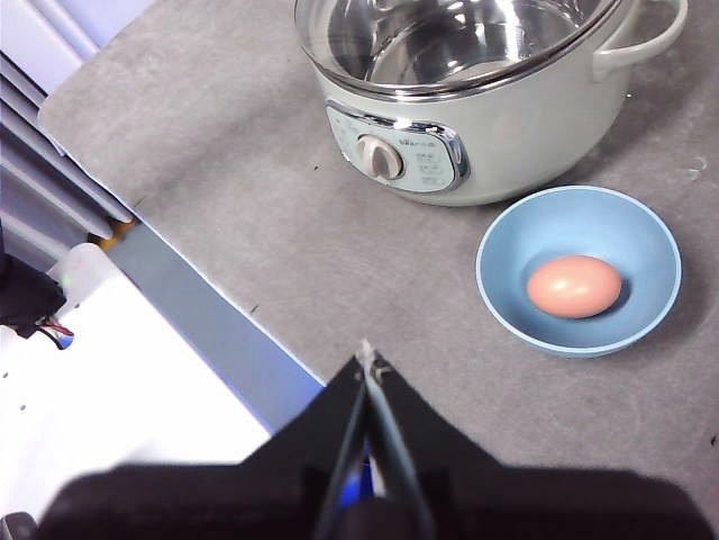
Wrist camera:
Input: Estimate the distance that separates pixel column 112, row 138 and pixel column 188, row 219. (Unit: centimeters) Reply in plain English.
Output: The real-world distance between pixel column 112, row 138 and pixel column 188, row 219 is approximately 20.3 cm.
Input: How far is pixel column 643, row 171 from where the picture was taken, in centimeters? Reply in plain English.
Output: Pixel column 643, row 171 is at a depth of 40.0 cm.
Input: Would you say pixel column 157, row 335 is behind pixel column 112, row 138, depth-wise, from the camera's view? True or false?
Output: False
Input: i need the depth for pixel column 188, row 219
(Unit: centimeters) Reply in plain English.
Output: In this image, the depth of pixel column 188, row 219 is roughly 52.7 cm.
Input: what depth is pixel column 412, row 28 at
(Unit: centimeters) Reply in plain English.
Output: The camera depth at pixel column 412, row 28 is 45.2 cm.
